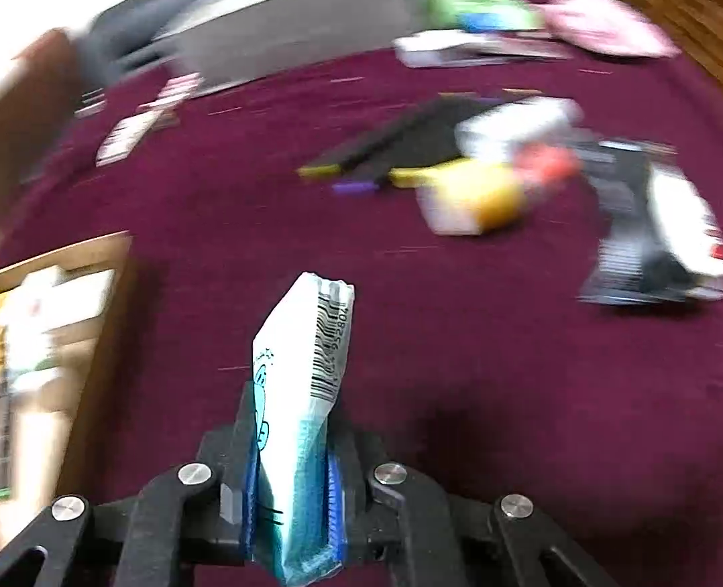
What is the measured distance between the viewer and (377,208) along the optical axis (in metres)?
0.269

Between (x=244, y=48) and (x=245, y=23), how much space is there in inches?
1.29

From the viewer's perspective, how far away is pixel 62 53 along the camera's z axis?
1179 millimetres

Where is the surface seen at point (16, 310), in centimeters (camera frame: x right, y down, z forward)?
(-27.4, 1.4, 24.7)

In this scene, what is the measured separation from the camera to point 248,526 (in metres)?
0.064

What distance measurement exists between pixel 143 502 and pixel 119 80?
5.553ft

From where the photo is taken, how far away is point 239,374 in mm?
219

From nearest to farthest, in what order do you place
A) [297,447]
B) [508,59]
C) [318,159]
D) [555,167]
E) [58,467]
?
[297,447], [58,467], [555,167], [318,159], [508,59]

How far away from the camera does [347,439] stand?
0.088 meters

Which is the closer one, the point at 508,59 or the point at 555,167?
the point at 555,167

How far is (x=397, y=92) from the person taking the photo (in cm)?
35.0

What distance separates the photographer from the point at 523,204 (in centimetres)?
24.2

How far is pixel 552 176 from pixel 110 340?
1.027 ft

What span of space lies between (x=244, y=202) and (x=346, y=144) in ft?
0.308

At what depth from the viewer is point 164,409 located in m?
0.213

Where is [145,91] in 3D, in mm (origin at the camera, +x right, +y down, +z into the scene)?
(-319, -316, 516)

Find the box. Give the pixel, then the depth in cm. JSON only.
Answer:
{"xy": [67, 261], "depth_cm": 26.6}

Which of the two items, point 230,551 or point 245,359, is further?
point 245,359
